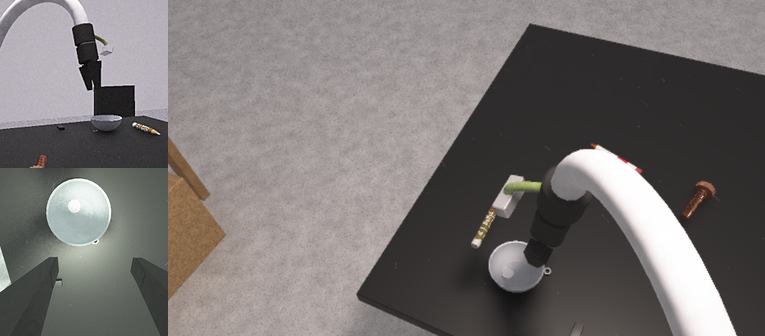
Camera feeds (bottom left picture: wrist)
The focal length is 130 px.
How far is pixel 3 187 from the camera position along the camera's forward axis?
0.205 metres

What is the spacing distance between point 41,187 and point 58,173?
0.037 m

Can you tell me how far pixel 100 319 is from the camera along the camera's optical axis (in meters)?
0.310

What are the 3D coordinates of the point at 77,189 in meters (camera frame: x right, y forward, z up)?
(-0.011, 0.203, 0.100)

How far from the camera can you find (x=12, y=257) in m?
0.242

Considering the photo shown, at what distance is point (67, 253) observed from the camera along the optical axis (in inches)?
9.87

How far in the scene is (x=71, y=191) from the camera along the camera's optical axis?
204 mm

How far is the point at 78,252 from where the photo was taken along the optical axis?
252 mm

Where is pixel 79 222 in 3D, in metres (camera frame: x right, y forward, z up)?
(-0.008, 0.231, 0.053)

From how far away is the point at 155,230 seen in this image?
255 millimetres

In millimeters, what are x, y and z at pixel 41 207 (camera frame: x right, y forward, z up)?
(-75, 220, 77)

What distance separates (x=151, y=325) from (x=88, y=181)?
1.204ft

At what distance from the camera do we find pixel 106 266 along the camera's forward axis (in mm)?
268

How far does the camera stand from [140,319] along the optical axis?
32.3cm

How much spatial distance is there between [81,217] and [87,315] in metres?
0.225

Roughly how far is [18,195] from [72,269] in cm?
16.3
